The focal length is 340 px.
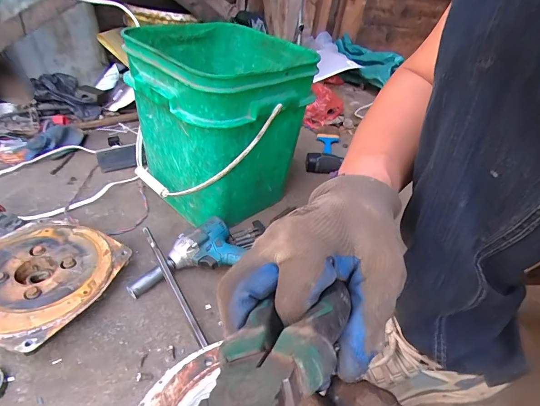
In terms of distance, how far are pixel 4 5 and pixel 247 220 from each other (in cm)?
100.5

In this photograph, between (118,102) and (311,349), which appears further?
(118,102)

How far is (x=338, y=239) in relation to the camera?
0.613 ft

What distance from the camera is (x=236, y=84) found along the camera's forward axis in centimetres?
51.9

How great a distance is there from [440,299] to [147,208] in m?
0.639

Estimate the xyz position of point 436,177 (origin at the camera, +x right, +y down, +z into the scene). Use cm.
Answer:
(11.6, -1.8, 23.3)

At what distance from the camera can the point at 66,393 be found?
44.5 cm

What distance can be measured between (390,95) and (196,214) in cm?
47.4

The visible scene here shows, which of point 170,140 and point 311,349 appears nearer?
point 311,349

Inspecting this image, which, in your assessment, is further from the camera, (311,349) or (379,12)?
(379,12)

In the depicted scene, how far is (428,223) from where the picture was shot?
9.99 inches

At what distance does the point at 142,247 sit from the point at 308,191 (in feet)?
1.422

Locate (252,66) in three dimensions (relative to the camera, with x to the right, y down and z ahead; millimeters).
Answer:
(-41, -326, 805)

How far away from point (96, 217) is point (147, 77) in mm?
322

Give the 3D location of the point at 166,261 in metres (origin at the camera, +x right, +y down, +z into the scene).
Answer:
(-0.186, 0.104, 0.606)

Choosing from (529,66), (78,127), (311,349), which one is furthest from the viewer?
(78,127)

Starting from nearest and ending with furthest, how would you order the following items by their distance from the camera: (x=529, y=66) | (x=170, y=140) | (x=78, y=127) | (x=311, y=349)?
(x=311, y=349)
(x=529, y=66)
(x=170, y=140)
(x=78, y=127)

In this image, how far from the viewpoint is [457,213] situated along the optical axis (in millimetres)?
233

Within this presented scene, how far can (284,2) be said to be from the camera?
1086 millimetres

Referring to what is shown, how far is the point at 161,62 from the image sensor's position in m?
0.581

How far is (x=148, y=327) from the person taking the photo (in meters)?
0.531

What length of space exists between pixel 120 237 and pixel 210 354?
1.764ft

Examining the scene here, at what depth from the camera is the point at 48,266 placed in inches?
22.36
